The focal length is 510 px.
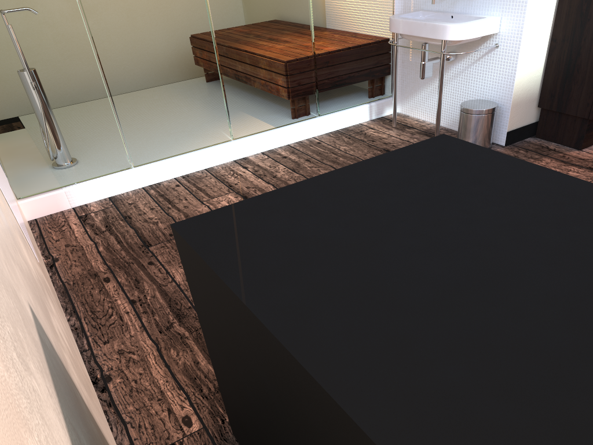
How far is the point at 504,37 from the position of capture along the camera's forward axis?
3.01m

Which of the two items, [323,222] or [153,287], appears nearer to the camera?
[323,222]

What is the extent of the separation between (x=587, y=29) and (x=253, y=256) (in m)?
2.79

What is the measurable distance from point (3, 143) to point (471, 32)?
2.64 meters

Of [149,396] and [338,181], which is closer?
[338,181]

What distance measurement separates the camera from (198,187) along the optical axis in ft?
10.3

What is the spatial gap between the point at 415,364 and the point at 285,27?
118 inches

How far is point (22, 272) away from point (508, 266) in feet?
3.45

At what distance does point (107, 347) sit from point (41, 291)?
0.52m

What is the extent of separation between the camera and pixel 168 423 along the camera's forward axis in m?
1.65

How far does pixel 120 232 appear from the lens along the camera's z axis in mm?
2734

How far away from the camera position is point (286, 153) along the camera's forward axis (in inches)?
138

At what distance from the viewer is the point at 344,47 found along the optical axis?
11.7ft

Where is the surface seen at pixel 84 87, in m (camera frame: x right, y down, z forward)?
(-1.16, -0.85, 2.80)

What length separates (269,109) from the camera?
11.4ft

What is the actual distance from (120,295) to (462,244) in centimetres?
170

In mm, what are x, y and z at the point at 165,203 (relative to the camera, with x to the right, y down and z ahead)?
(-760, -232, 2988)

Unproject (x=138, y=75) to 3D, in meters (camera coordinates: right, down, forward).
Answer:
(-0.90, -0.95, 2.92)

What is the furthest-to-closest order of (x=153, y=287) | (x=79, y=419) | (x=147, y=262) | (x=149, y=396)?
(x=147, y=262), (x=153, y=287), (x=149, y=396), (x=79, y=419)

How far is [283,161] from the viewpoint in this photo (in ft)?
11.1

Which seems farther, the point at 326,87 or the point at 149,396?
the point at 326,87

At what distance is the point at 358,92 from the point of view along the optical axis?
3792 mm

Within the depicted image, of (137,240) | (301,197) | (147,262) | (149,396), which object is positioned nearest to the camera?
(301,197)
